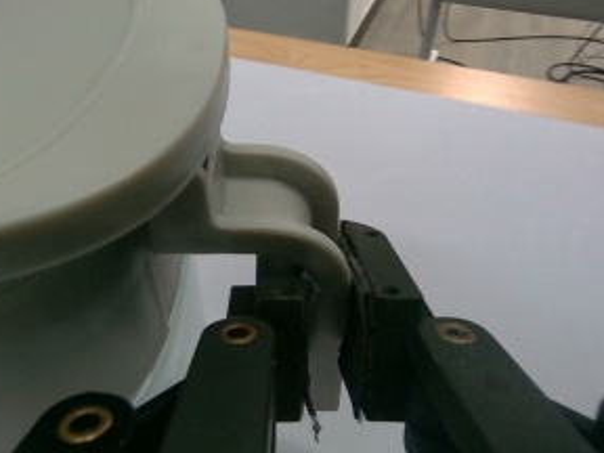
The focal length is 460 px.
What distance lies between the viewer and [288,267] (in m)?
0.090

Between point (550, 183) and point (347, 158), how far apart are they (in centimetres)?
11.9

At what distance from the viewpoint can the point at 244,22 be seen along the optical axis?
1724mm

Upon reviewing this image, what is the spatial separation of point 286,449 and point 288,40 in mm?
391

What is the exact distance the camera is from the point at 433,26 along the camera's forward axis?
1.549m

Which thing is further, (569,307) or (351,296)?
(569,307)

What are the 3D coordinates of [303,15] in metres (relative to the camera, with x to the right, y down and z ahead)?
(0.002, -0.757, 1.650)

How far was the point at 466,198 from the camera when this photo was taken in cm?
26.2

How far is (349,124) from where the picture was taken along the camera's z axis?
1.023ft

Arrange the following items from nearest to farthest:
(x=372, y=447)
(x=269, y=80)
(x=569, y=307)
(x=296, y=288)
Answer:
(x=296, y=288) < (x=372, y=447) < (x=569, y=307) < (x=269, y=80)

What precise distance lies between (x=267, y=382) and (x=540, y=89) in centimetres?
41.0

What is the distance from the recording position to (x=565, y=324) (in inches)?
8.10

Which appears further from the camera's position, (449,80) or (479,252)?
(449,80)

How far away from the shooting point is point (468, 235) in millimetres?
242

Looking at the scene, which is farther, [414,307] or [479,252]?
[479,252]

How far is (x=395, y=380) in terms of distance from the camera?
0.079m

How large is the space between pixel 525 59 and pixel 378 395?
207.9cm

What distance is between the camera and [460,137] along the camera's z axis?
1.001 ft

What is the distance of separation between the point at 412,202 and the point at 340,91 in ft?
0.412

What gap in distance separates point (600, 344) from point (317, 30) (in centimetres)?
166.0

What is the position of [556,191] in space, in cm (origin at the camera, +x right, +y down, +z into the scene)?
(14.5, -2.0, 26.8)

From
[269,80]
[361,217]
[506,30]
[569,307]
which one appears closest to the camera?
[569,307]

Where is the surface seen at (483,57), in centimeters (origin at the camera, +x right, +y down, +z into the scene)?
(71.3, -66.6, 184.3)
